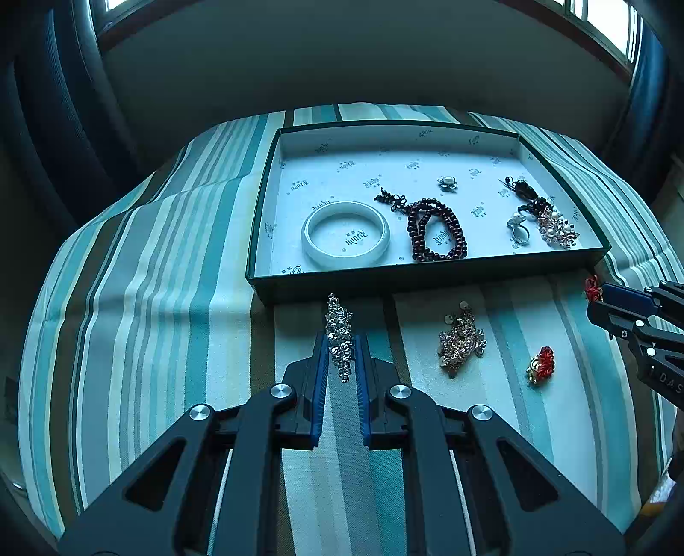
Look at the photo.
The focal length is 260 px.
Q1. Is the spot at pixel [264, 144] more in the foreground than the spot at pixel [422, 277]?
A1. No

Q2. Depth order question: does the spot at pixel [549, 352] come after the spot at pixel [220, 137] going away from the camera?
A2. No

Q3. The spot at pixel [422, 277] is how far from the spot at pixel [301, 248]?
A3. Around 9.7 cm

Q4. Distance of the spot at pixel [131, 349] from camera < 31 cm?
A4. Yes

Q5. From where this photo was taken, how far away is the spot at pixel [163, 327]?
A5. Around 17.1 cm

